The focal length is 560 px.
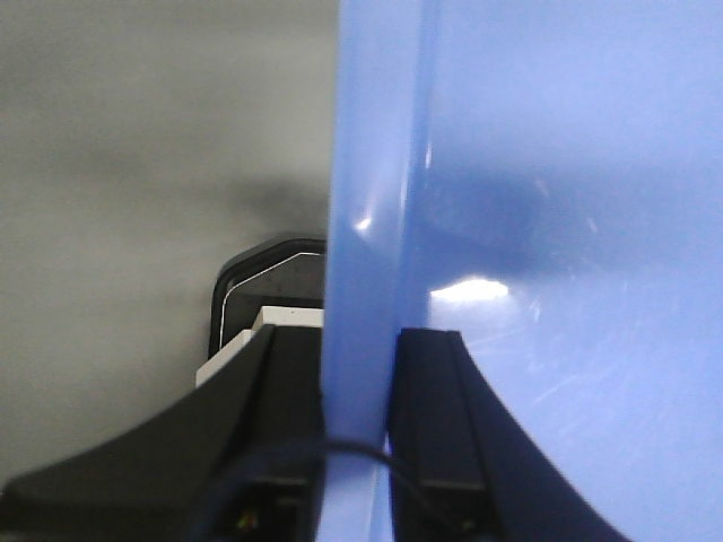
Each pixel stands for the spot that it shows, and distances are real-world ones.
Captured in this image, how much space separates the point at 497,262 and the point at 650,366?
0.053 metres

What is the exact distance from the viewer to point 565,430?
15.5 cm

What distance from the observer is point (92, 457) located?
66 millimetres

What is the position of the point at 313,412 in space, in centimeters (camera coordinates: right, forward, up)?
(-0.6, 8.8, -2.6)

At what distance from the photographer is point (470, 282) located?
0.469 ft

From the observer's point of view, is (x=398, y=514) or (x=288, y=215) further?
(x=288, y=215)

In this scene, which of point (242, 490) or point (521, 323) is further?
point (521, 323)

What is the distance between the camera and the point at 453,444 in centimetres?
7.8

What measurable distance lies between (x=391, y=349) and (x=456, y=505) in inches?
1.32

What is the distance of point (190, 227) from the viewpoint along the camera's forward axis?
3.236 feet

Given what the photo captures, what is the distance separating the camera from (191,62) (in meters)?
0.980

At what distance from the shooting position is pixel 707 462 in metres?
0.167

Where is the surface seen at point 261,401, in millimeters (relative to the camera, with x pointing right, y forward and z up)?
(-14, 88, -24)

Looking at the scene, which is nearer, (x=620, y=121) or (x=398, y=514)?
(x=398, y=514)

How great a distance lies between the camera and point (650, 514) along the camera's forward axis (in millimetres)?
166

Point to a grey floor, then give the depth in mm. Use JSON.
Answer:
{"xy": [137, 136], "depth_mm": 956}

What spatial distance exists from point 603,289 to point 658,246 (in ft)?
0.057

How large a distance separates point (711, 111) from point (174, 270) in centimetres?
93.7
